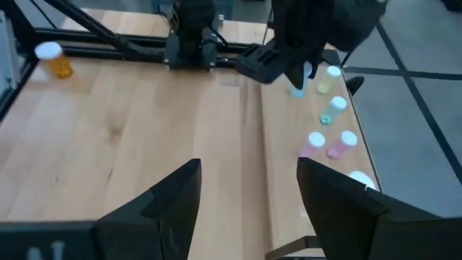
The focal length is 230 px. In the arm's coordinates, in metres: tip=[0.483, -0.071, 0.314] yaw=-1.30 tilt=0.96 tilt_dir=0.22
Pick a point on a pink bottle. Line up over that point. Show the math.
Pink bottle: at (347, 143)
Where the gripper would land: (221, 251)
Error right in the picture ≈ 0.194 m
Error up in the picture ≈ 0.145 m
Picture right, in the arm's axes = (cos(yaw), sin(yaw)) = (cos(-1.30), sin(-1.30)) = (0.267, -0.964)
Picture up, in the arm's axes = (-sin(yaw), cos(yaw)) = (0.964, 0.267)
Move = error right × picture right + error up × picture up = 0.194 × (0.267, -0.964) + 0.145 × (0.964, 0.267) = (0.192, -0.148) m
Target = tip + move = (0.483, -0.071) + (0.192, -0.148) = (0.675, -0.219) m
Distance to move = √(0.192² + (-0.148)²) = 0.242 m
Already lined up (within 0.02 m)? 0.242 ≥ 0.02, so no
